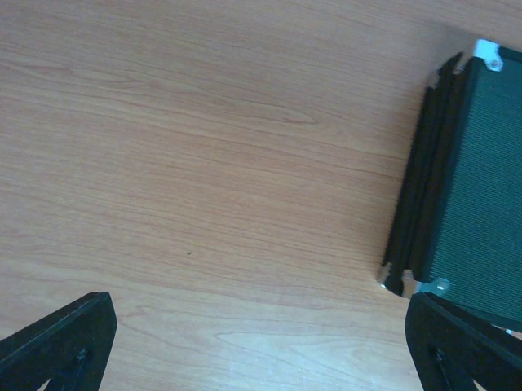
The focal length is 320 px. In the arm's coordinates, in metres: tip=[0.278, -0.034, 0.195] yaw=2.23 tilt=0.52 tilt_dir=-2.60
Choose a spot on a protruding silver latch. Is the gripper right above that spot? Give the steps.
Protruding silver latch: at (439, 285)
Where the gripper would land: (245, 254)
Offset right in the picture ≈ 0.135 m
Offset up in the picture ≈ -0.016 m
Picture right, in the arm's axes = (cos(yaw), sin(yaw)) = (cos(2.23), sin(2.23)) = (-0.612, 0.790)
Picture up, in the arm's axes = (-sin(yaw), cos(yaw)) = (-0.790, -0.612)
Move = offset right · picture right + offset up · picture up = 0.135 · (-0.612, 0.790) + (-0.016) · (-0.790, -0.612) = (-0.070, 0.116) m
Target = tip + move = (0.278, -0.034) + (-0.070, 0.116) = (0.208, 0.082) m
Distance to move = √((-0.070)² + 0.116²) = 0.135 m
Lined up (within 0.02 m)? 0.135 ≥ 0.02, so no
